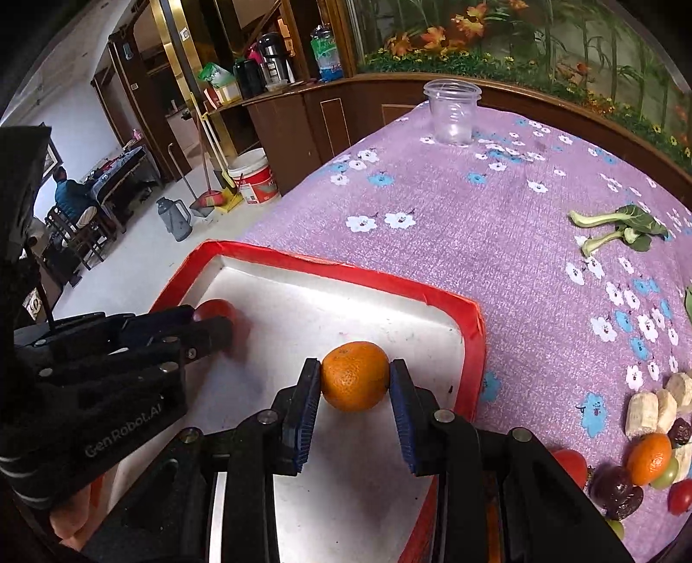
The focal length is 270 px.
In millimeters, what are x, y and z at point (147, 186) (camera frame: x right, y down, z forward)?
(-2953, -1596, 2722)

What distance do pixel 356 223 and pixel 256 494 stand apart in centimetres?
21.3

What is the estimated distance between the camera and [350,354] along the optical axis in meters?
0.115

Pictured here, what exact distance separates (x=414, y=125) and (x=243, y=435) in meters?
0.428

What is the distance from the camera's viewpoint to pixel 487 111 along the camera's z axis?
1.214ft

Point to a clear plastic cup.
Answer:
(452, 113)

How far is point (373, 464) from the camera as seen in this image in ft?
0.374

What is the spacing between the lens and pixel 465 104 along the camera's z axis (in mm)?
250

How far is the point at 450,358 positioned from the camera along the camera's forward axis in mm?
140

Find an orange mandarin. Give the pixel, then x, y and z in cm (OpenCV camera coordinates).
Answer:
(356,376), at (0.1, 3.3, 10.9)

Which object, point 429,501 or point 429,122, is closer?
point 429,501

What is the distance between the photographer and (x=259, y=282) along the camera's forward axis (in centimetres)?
18.7

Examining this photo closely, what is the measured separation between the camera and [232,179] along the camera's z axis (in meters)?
1.589

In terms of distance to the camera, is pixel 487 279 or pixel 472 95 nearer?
pixel 487 279

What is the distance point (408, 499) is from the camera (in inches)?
3.96

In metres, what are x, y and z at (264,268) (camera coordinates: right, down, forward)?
(-0.064, -0.021, 0.182)

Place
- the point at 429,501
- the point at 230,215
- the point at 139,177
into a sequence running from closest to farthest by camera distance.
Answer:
1. the point at 429,501
2. the point at 230,215
3. the point at 139,177

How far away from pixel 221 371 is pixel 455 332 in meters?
0.147

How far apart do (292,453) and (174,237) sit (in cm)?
227.9
